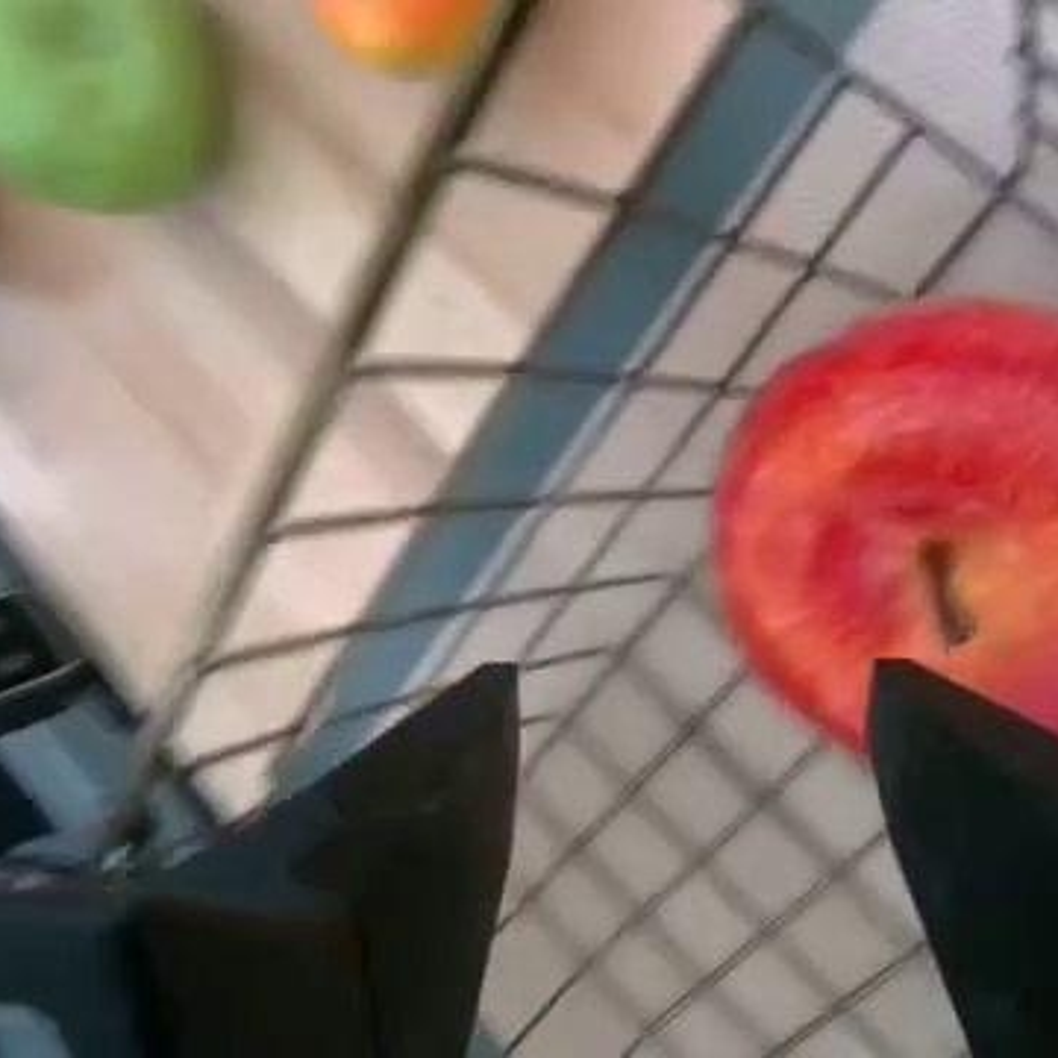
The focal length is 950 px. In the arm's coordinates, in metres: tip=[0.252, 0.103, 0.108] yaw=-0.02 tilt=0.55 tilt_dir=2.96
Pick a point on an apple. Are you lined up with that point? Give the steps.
Apple: pixel (965, 495)
Going straight down, the gripper lands at: (812, 595)
Offset right in the image: about 0.020 m
Offset up in the image: about 0.018 m
Image right, in the arm's axes = (cos(yaw), sin(yaw)) = (cos(-0.02), sin(-0.02)) = (1.000, -0.020)
Image up, in the arm's axes = (-sin(yaw), cos(yaw)) = (0.020, 1.000)
Move = offset right * image right + offset up * image up = 0.020 * (1.000, -0.020) + 0.018 * (0.020, 1.000) = (0.020, 0.018) m
New position = tip + move = (0.252, 0.103) + (0.020, 0.018) = (0.272, 0.121) m
Length of the move = sqrt(0.020^2 + 0.018^2) = 0.027 m
Lined up (within 0.02 m)? 0.027 >= 0.02, so no
